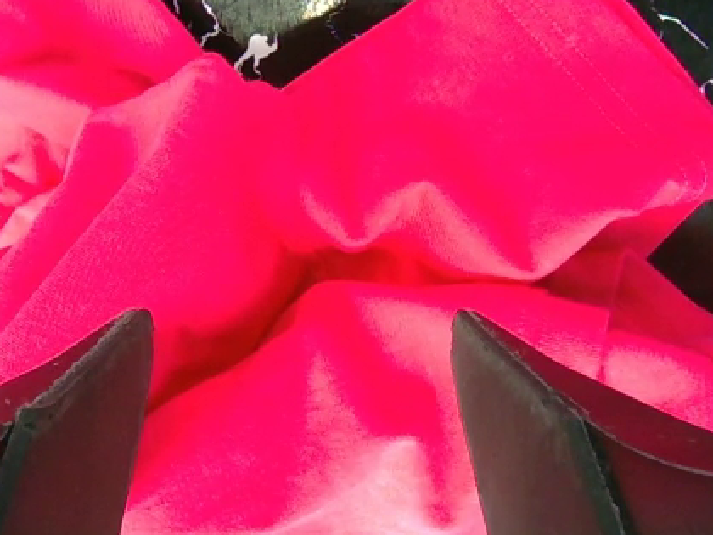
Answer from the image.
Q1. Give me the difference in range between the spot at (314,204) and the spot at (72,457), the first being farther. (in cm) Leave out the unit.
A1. 10.7

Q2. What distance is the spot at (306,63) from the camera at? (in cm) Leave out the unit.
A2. 24.3

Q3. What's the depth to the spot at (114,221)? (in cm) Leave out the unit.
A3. 17.8

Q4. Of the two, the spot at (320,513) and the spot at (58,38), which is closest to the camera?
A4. spot at (320,513)

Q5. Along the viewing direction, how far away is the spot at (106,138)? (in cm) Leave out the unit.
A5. 20.1

